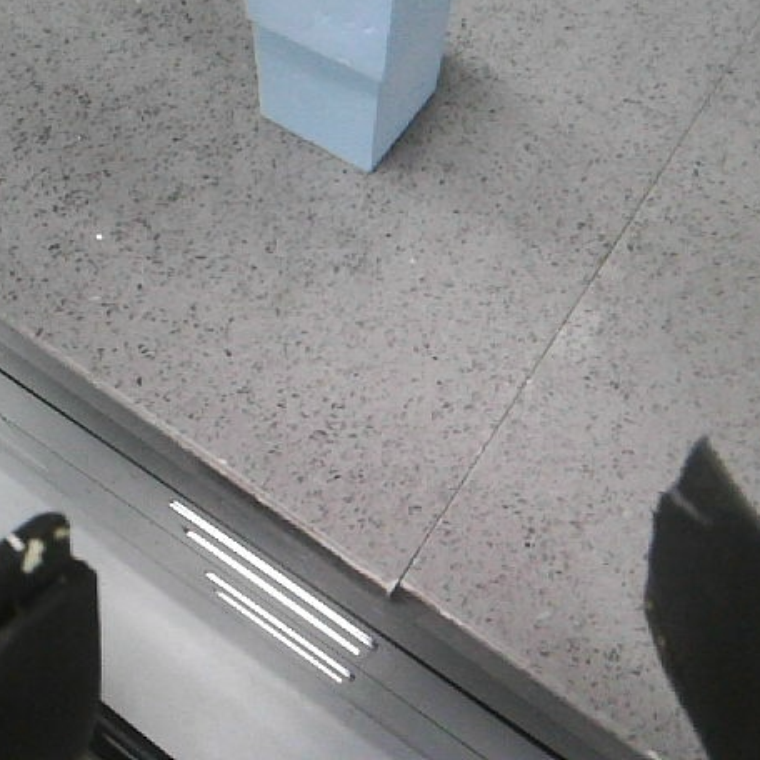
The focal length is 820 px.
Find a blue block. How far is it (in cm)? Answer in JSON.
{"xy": [349, 30], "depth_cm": 29.7}
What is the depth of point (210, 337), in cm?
32.2
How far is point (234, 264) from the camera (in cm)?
33.7
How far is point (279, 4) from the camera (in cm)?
30.5
